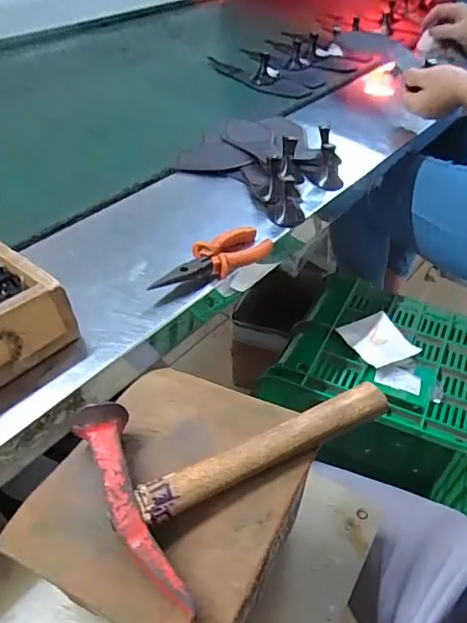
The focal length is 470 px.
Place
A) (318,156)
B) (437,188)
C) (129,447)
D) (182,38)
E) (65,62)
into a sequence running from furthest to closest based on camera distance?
1. (182,38)
2. (65,62)
3. (437,188)
4. (318,156)
5. (129,447)

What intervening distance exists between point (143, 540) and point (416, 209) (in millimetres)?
731

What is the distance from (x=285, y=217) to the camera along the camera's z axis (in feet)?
1.961

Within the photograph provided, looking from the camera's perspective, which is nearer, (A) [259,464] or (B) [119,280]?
(A) [259,464]

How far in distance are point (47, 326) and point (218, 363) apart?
3.251 feet

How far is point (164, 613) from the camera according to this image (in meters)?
0.243

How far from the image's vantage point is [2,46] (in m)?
1.050

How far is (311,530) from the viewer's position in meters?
0.418

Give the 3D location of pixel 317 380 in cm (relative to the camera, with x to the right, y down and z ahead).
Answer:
(12.8, 10.7, 68.6)

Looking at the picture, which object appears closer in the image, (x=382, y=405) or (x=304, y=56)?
(x=382, y=405)

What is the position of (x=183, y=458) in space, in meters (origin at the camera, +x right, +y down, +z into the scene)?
(-0.035, 0.103, 0.317)

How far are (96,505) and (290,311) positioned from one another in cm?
114.2

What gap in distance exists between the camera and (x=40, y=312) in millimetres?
418

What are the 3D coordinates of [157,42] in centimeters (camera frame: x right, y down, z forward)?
(-15.1, -55.5, 115.2)

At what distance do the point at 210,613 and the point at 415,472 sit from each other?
1038 millimetres

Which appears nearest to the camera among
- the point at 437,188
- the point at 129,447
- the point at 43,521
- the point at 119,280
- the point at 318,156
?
the point at 43,521

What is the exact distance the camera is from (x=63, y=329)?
1.443 feet

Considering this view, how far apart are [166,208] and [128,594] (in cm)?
46.7

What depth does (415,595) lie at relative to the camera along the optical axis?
385 millimetres

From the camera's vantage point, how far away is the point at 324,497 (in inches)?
17.52

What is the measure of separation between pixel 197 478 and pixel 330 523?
0.212 metres

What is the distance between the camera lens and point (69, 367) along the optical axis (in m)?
0.437

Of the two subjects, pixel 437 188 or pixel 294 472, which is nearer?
pixel 294 472
